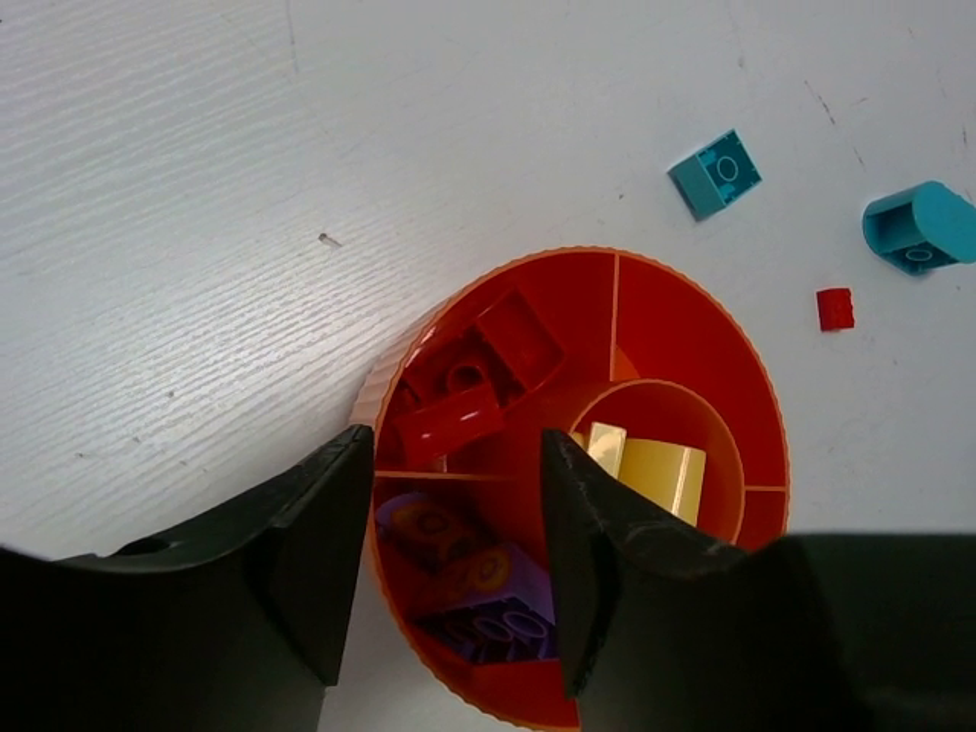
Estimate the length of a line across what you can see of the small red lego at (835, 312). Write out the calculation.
True size ≈ 2.4 cm
Opposite edges: (832, 288), (838, 329)
Size in pixels = √((838 − 832)² + (329 − 288)²) = 41 px
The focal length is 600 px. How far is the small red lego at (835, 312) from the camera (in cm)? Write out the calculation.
Distance = focal length × true size ÷ size in pixels = 600 × 2.4 ÷ 41 = 35.1 cm
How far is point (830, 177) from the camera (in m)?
0.362
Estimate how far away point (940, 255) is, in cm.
35.5
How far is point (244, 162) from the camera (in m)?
0.247
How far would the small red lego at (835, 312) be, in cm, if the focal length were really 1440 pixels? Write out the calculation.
Distance = focal length × true size ÷ size in pixels = 1440 × 2.4 ÷ 41 = 84.3 cm
